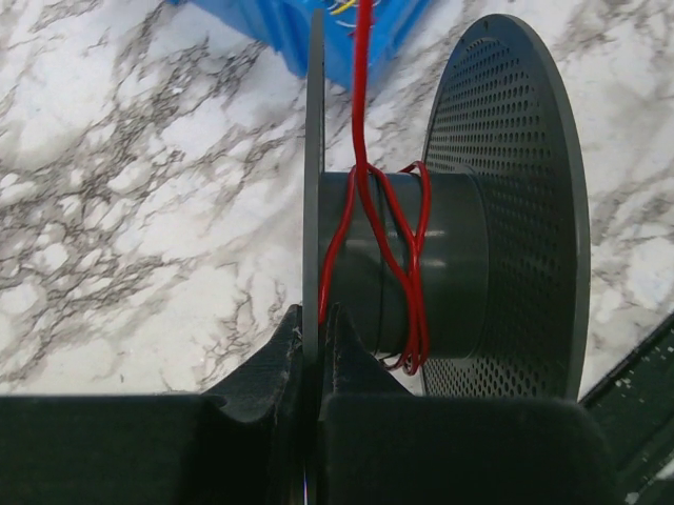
I need to know which is nearer the camera, point (635, 355) or point (186, 80). -> Point (635, 355).
Distance of point (650, 28) from the lens? -> 36.2 cm.
which one closer to camera, point (487, 133) or point (668, 162)? -> Point (487, 133).
does point (609, 225) exceed 22 cm in distance from the camera
True or false? -> True.
